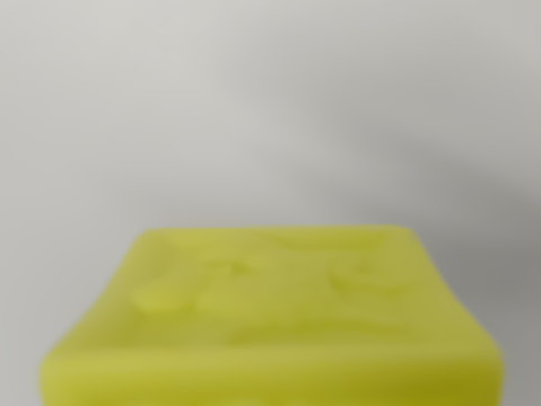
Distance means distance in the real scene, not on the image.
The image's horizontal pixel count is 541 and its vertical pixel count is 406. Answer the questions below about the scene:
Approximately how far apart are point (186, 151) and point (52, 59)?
70 mm

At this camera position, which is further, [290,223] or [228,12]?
[290,223]

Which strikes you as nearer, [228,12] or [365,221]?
[228,12]

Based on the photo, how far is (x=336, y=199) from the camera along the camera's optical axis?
0.275 metres

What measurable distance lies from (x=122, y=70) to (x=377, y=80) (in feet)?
0.376

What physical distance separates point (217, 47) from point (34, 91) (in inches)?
3.33

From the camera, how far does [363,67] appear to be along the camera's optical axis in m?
0.260

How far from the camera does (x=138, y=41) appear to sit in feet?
0.843

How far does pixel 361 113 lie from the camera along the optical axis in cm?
26.5

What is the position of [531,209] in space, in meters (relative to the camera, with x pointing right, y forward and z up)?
(0.126, 0.276, -0.003)

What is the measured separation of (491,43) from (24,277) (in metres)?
0.246

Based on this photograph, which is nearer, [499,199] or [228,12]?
[228,12]

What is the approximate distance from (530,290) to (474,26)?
132 millimetres

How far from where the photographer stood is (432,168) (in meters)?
0.271

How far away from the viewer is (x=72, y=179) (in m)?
0.272

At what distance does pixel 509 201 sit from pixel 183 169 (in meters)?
0.157

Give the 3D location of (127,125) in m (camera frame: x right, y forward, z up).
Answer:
(-0.066, 0.266, 0.035)

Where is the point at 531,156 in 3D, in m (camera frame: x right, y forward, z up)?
(0.123, 0.270, 0.022)

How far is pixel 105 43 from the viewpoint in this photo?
0.844 feet

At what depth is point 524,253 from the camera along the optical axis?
11.08 inches

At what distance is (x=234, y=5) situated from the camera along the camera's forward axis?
0.831ft
